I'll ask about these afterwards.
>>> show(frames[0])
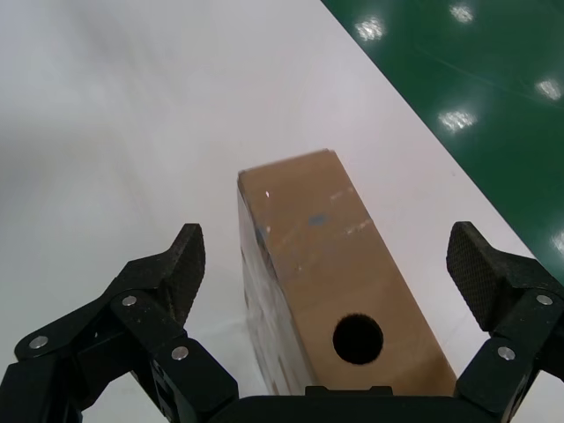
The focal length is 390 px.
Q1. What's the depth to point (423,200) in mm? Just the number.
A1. 451

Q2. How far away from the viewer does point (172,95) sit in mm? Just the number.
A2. 534

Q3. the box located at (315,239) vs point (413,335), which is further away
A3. box located at (315,239)

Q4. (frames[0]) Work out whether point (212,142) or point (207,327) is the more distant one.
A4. point (212,142)

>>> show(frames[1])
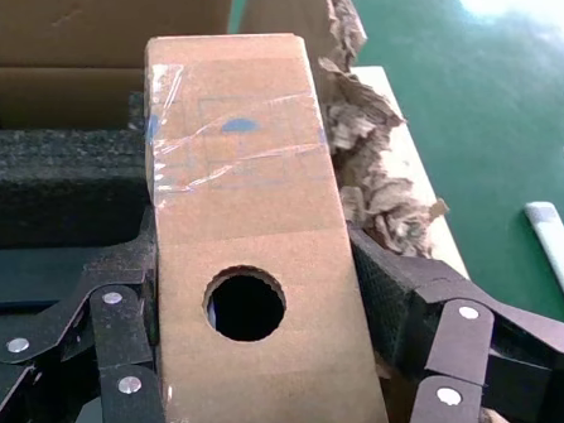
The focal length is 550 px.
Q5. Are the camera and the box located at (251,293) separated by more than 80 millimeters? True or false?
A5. true

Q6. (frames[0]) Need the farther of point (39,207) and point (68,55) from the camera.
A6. point (68,55)

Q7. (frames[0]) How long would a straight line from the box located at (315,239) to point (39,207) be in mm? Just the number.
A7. 386

